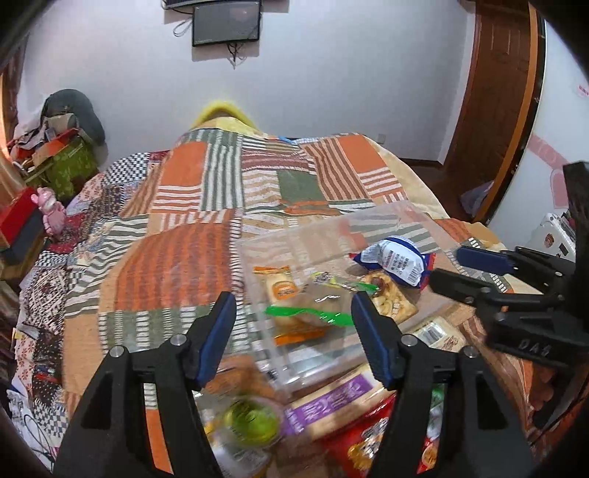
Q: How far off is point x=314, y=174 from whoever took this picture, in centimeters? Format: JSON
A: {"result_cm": 57.9}
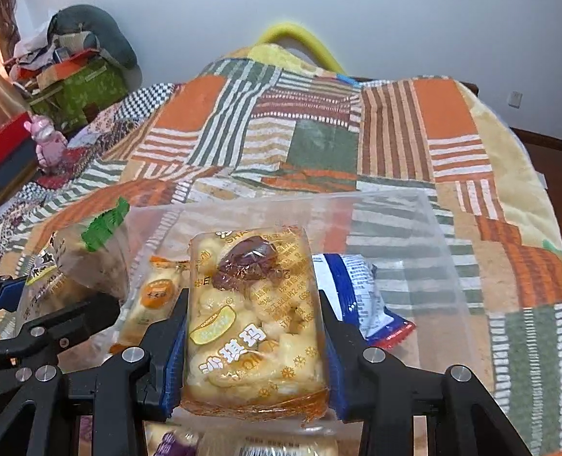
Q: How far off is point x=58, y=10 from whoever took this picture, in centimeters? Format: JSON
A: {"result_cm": 102.0}
